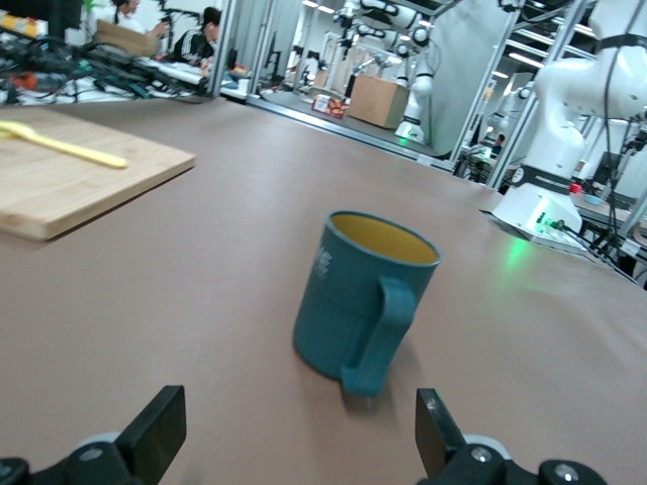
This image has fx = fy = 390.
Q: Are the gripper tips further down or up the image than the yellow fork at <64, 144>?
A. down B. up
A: A
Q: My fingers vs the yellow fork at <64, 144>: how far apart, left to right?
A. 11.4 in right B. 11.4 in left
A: B
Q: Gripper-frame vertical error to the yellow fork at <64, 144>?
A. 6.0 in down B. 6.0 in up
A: B
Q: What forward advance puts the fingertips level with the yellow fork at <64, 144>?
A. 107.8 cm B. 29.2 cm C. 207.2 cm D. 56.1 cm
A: B
